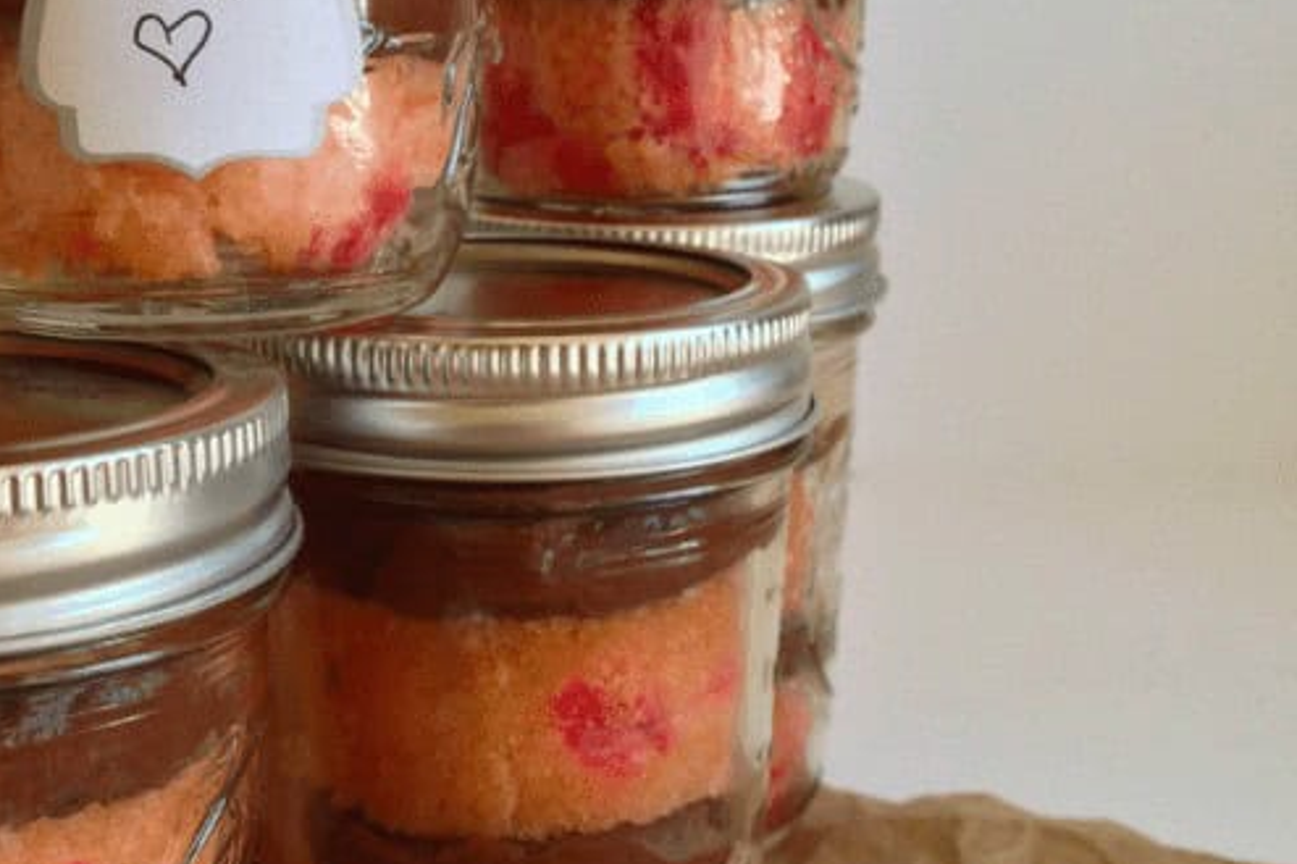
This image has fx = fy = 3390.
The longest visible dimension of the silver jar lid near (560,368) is 0.064 m.
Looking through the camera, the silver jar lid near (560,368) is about 0.415 m away.
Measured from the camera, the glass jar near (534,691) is 0.420 m away.
